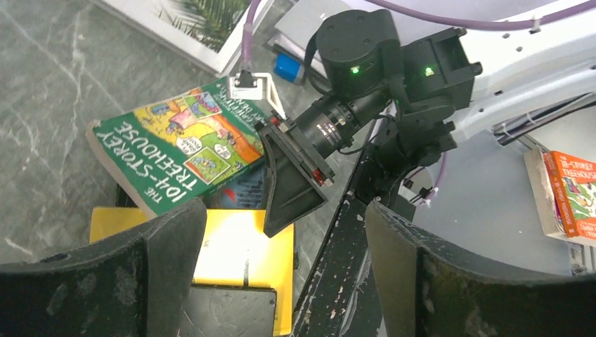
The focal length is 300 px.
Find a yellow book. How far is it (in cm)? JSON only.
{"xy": [244, 259], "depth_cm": 34.9}
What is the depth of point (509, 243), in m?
0.573
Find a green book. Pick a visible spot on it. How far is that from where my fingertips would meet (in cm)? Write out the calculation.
Where the fingertips would meet: pixel (284, 206), depth ≈ 14.9 cm
Green book: pixel (174, 147), depth ≈ 34.2 cm
Ahead = object depth - fingertip depth = 34.2 - 14.9 = 19.3 cm
Right of the fingertips ≈ -13.2 cm
Down from the fingertips ≈ -4.3 cm
Distance = √(ahead² + right² + down²) = √(19.3² + (-13.2)² + (-4.3)²) = 23.8 cm
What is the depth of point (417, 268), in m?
0.085
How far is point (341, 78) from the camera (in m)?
0.277
